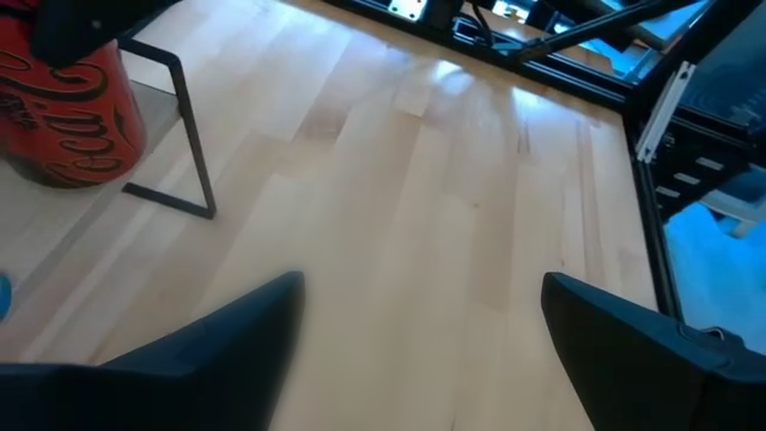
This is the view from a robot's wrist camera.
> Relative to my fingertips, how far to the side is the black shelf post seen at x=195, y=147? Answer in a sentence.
The arm's lateral step to align the jaws with the black shelf post seen at x=195, y=147 is 15.7cm to the left.
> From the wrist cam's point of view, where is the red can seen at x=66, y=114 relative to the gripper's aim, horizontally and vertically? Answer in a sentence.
Aiming the tool tip at the red can seen at x=66, y=114 without moving forward requires 15.2cm to the left and 4.1cm up.
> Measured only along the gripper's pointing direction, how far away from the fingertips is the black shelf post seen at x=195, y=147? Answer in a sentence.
For the fingertips to be even with the black shelf post seen at x=195, y=147, the arm must advance 19.9cm.
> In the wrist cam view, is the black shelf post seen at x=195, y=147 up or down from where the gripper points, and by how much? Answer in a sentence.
In tool coordinates, the vertical delta from the gripper's pointing axis to the black shelf post seen at x=195, y=147 is 0.6cm up.
